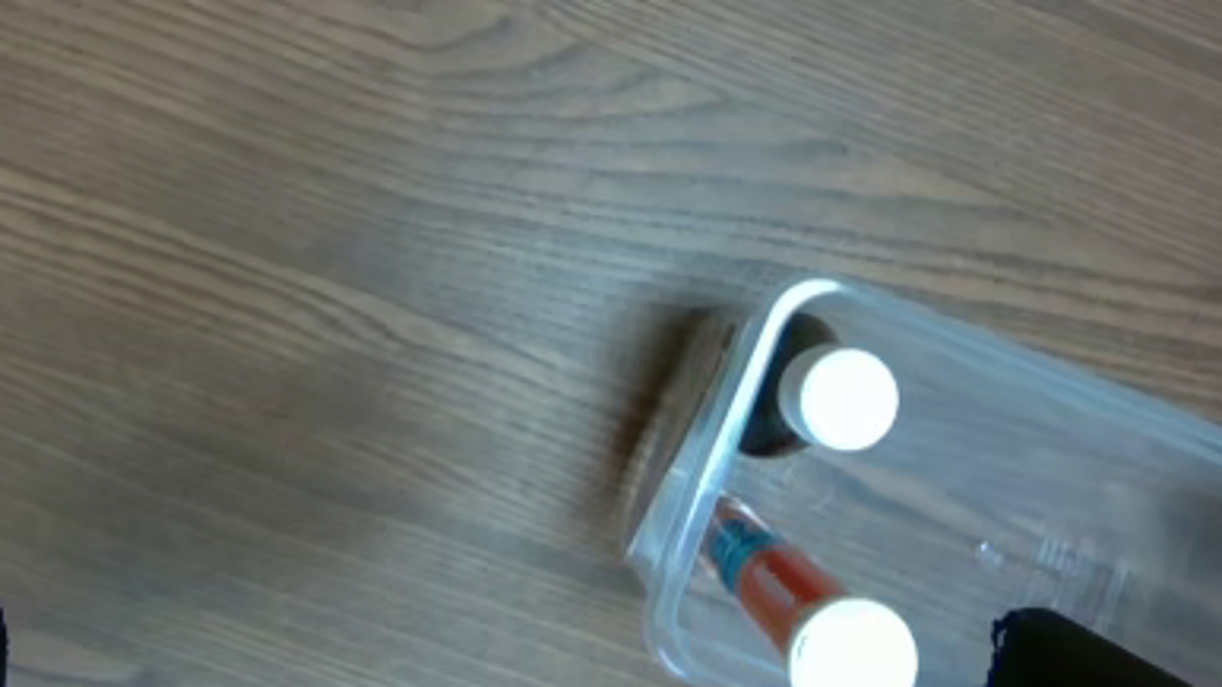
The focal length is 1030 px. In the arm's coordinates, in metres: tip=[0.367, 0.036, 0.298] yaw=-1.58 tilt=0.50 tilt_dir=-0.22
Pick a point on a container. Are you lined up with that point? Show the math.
Container: pixel (1046, 495)
Going straight down, the gripper lands at: (399, 391)
Offset right in the picture ≈ 0.267 m
Offset up in the picture ≈ -0.044 m
Picture right, in the arm's axes = (cos(yaw), sin(yaw)) = (cos(-1.58), sin(-1.58)) = (-0.009, -1.000)
Picture up, in the arm's axes = (-sin(yaw), cos(yaw)) = (1.000, -0.009)
Move = offset right * picture right + offset up * picture up = 0.267 * (-0.009, -1.000) + (-0.044) * (1.000, -0.009) = (-0.046, -0.267) m
Goal = tip + move = (0.367, 0.036) + (-0.046, -0.267) = (0.321, -0.231) m
Distance to move = sqrt((-0.046)^2 + (-0.267)^2) = 0.271 m
Lined up (within 0.02 m)? 0.271 >= 0.02, so no
